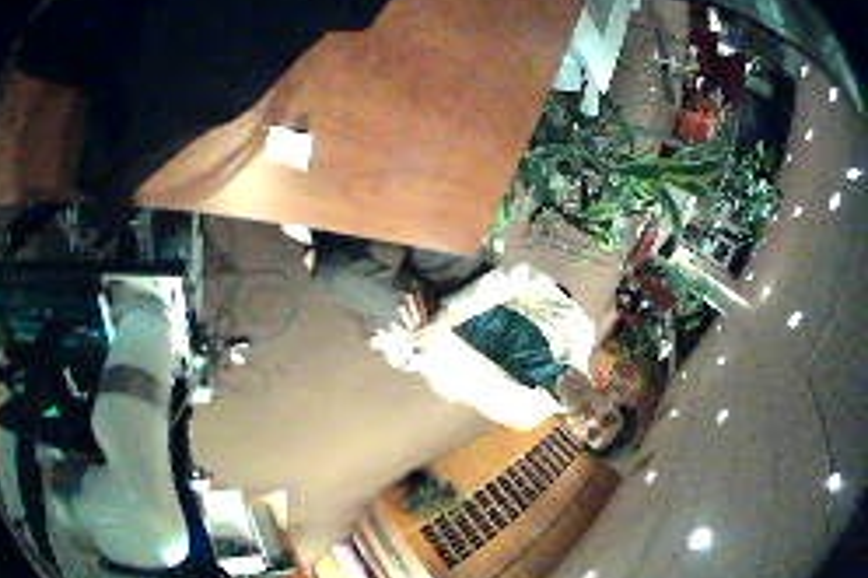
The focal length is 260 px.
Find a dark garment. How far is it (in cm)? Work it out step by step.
Pixel: (502, 331)
Endpoints: (500, 363), (530, 324)
Apparent size = √((530 − 500)² + (363 − 324)²) = 49 px
Real size ≈ 15.7 cm
Distance from the camera = focal length × real size / apparent size = 260 × 15.7 / 49 = 83.3 cm
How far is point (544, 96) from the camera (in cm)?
37.5
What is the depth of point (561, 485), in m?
3.907
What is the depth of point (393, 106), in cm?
27.7
